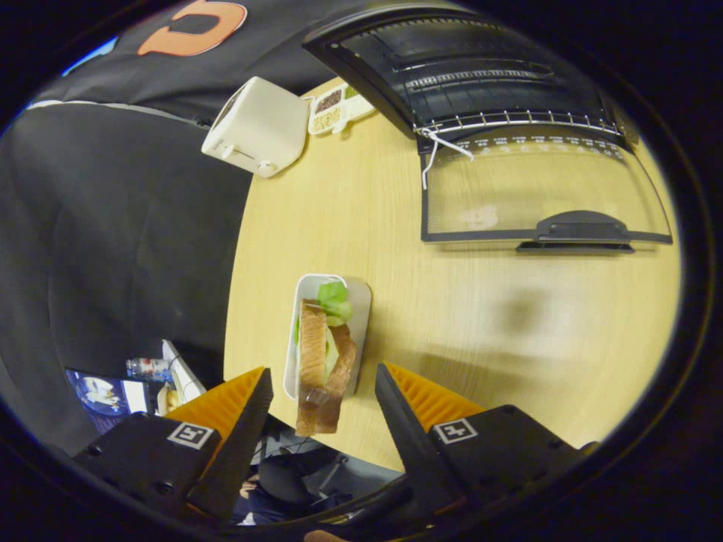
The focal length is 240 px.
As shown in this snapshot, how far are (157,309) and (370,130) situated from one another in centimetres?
94.5

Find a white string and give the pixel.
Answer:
[425, 176]

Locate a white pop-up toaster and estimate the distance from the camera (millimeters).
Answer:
(257, 126), 292 millimeters

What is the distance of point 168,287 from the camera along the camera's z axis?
2.237ft

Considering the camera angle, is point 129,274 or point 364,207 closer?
point 364,207

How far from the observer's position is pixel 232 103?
294 mm

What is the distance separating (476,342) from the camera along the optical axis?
19.7cm

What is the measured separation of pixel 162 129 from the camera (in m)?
0.442

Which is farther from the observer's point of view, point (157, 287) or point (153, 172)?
point (157, 287)

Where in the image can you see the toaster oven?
[474,74]

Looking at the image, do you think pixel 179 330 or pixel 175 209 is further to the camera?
pixel 179 330

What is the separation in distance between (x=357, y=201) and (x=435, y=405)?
28.5 centimetres

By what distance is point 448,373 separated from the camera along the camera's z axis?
20.4 cm

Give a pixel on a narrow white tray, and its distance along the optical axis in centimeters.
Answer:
[362, 302], 25.7 centimeters

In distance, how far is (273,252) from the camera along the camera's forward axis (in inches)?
15.70

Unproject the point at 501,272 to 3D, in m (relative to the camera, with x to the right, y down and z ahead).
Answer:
(0.131, 0.001, 0.196)

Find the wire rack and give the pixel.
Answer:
[512, 120]

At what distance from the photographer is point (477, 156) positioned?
8.84 inches

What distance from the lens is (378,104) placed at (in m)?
0.206

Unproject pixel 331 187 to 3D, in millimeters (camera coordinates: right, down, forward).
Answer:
(-42, -147, 347)

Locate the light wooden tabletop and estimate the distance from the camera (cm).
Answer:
(498,324), 18.9 cm

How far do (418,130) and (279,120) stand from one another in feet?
0.833

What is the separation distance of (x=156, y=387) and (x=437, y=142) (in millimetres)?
1109
